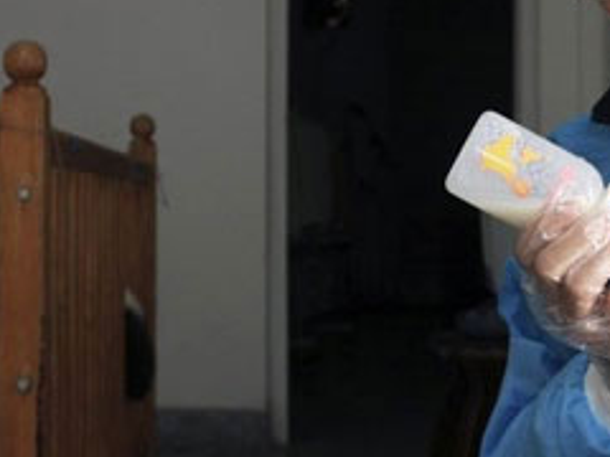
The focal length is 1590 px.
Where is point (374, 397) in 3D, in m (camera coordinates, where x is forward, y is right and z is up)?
(6.32, 0.27, -0.67)

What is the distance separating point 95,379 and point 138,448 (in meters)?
0.74

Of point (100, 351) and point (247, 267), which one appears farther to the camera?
point (247, 267)

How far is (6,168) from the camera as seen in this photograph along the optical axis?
2333 mm

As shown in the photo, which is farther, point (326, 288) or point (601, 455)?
point (326, 288)

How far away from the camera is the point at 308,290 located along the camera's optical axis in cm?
831

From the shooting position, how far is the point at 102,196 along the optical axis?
10.2ft

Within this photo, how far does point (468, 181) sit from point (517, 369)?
0.34 metres

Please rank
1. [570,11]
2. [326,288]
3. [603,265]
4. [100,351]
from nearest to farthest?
[603,265] < [100,351] < [570,11] < [326,288]

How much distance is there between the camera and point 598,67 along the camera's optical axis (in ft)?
16.3

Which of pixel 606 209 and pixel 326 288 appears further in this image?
pixel 326 288

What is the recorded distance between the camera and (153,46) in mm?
5004

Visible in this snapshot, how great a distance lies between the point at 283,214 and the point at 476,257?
497 cm

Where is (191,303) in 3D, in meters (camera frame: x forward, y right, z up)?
(5.07, -0.36, -0.24)

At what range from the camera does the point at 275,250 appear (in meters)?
5.15

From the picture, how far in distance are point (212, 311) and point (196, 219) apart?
0.97 ft

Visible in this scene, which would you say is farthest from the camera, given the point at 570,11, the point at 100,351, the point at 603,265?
the point at 570,11

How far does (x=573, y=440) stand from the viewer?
115 cm

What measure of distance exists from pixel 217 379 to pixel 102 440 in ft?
6.55

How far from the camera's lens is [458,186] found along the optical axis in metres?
1.07

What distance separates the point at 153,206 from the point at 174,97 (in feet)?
3.54

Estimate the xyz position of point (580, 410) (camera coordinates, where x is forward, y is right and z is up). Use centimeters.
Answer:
(113, 19, -13)

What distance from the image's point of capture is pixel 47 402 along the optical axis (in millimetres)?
2404
